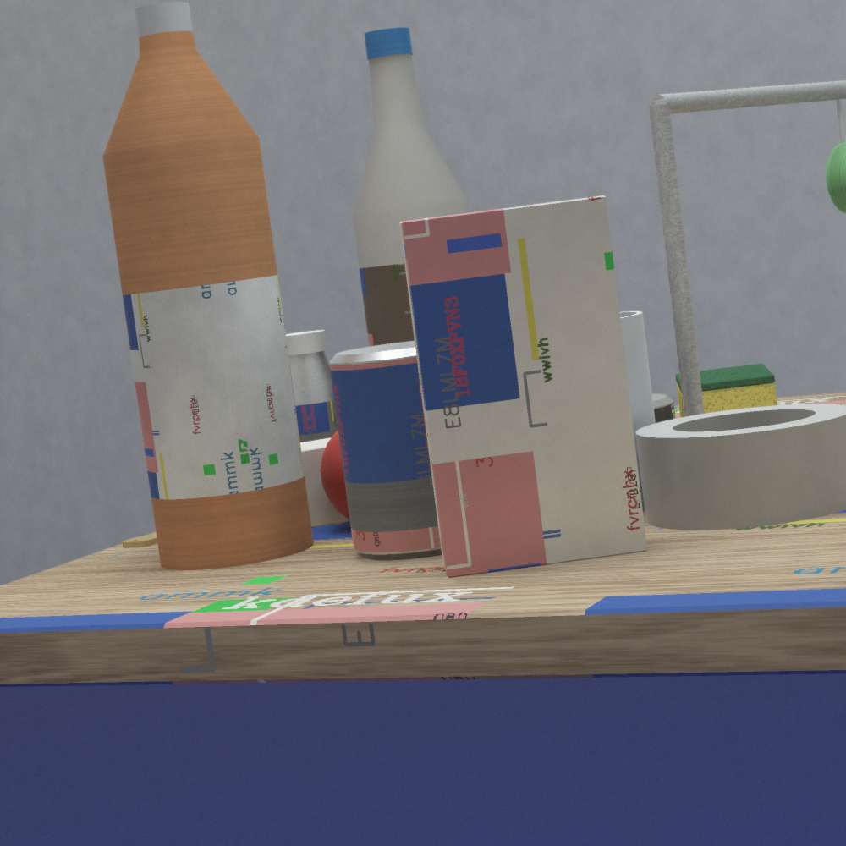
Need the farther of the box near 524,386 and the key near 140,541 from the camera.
the key

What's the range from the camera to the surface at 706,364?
around 4664 mm

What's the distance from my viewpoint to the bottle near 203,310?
around 1075 mm

